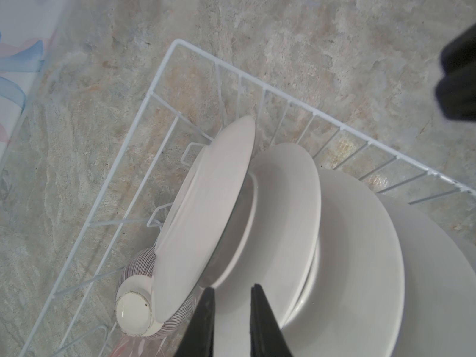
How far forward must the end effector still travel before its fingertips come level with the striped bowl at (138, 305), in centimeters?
8.9
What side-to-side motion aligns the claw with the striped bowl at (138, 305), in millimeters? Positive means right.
-103
